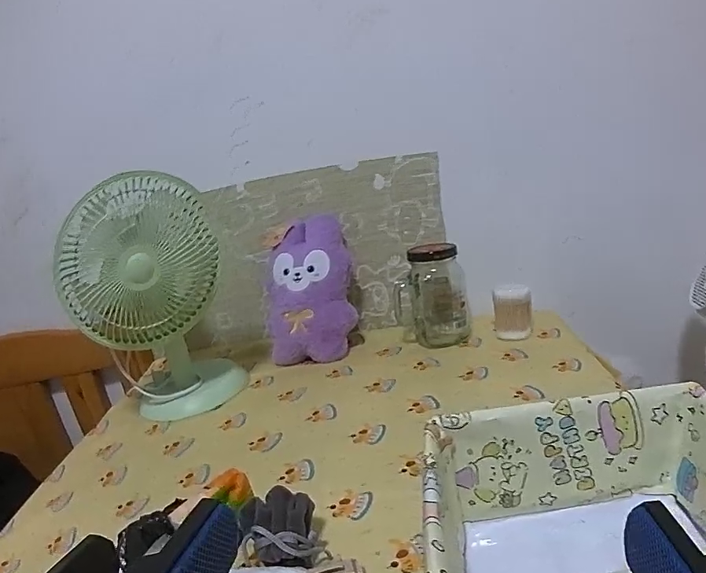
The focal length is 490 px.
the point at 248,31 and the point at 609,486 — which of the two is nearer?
the point at 609,486

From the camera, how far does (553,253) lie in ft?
2.482

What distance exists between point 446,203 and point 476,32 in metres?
0.293

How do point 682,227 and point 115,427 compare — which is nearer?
point 115,427

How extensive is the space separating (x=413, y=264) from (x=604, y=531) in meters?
0.469

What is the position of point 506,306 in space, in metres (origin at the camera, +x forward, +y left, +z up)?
(0.662, -0.216, -0.026)

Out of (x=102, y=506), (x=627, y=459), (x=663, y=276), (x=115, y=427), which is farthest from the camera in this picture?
(x=663, y=276)

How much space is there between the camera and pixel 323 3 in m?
0.702

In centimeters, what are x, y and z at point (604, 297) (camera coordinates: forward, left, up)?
(76.1, -43.1, -0.8)

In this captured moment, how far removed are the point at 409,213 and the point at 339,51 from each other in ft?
0.965

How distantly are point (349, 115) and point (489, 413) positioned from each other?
58.3 centimetres

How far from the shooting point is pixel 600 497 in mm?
285

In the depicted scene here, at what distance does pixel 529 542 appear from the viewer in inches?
10.73

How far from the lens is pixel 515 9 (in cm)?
67.2

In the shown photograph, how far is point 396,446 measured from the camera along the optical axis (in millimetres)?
451

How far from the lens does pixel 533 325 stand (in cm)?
70.4

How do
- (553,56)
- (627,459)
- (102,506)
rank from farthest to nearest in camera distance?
1. (553,56)
2. (102,506)
3. (627,459)

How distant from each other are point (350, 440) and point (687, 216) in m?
0.701

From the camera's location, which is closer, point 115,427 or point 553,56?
point 115,427

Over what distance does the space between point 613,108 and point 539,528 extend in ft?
2.277

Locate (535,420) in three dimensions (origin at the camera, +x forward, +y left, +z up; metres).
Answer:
(0.283, -0.115, -0.083)

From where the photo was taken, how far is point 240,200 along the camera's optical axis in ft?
2.588

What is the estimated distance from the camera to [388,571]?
0.291 meters
